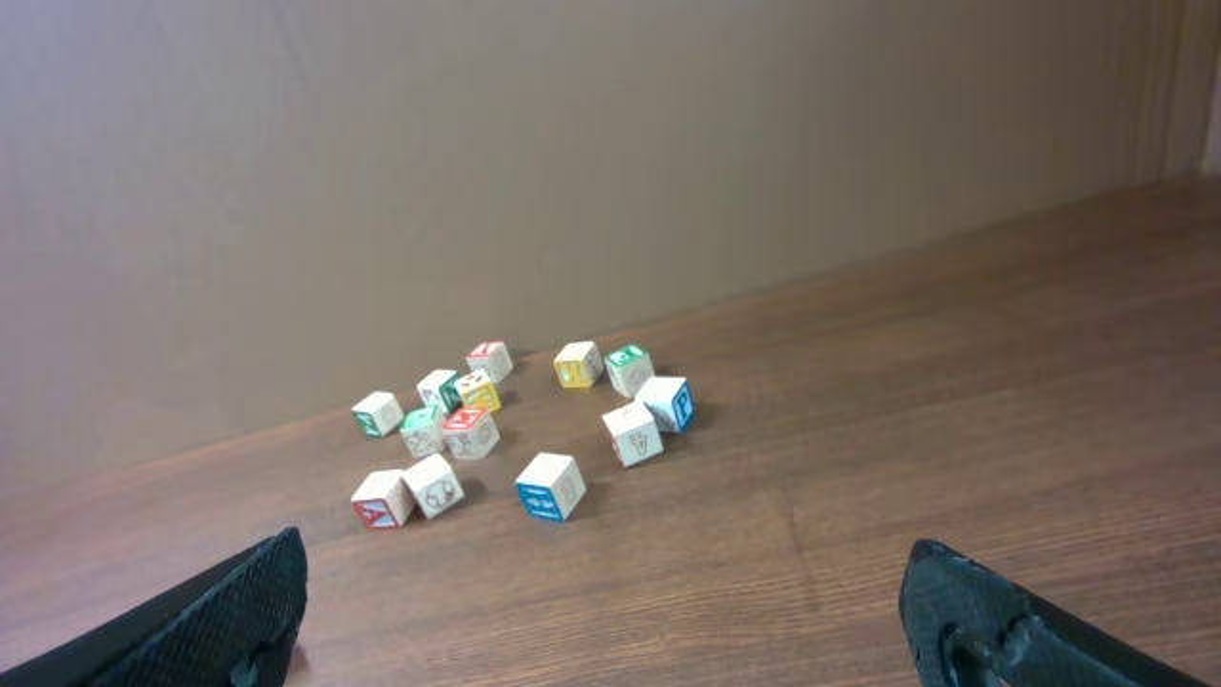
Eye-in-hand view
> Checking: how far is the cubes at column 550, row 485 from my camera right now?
15.1 inches
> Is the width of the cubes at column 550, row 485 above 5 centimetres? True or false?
false
